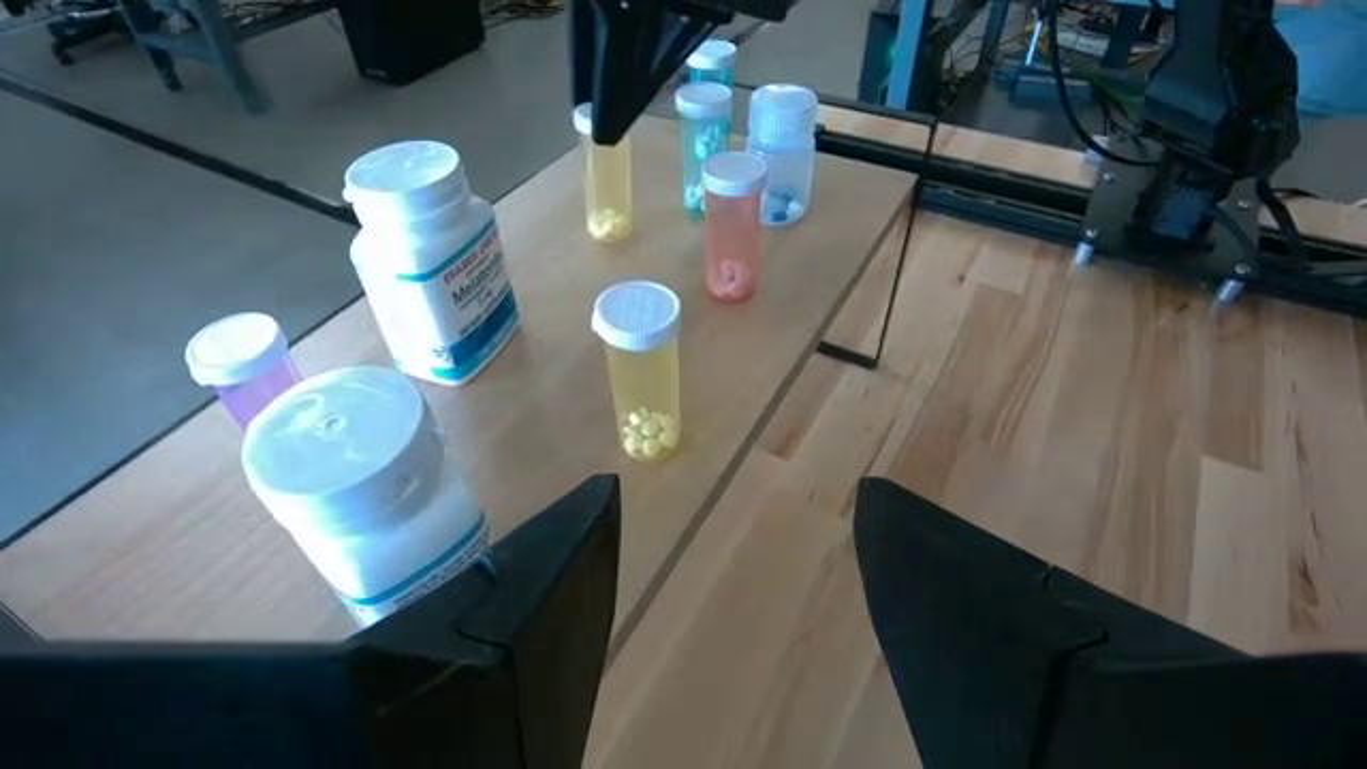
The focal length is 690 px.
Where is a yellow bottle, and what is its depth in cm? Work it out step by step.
Location: (637, 306)
Opposite edges: (609, 371), (678, 371)
Span in pixels = 678 - 609 = 69 px
Real span: about 2.2 cm
Distance from the camera = focal length * real span / span in pixels = 690 * 2.2 / 69 = 22.0 cm
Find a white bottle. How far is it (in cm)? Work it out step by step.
Location: (423, 246)
Opposite edges: (401, 145), (458, 384)
Span in pixels = sqrt((458 - 401)^2 + (384 - 145)^2) = 246 px
Real span: about 9.0 cm
Distance from the camera = focal length * real span / span in pixels = 690 * 9.0 / 246 = 25.2 cm
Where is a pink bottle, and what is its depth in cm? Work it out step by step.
Location: (733, 169)
Opposite edges: (734, 152), (734, 300)
Span in pixels = 300 - 152 = 148 px
Real span: about 6.3 cm
Distance from the camera = focal length * real span / span in pixels = 690 * 6.3 / 148 = 29.4 cm
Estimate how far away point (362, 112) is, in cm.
272.5
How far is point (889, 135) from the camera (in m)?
0.754
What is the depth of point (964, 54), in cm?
236.2
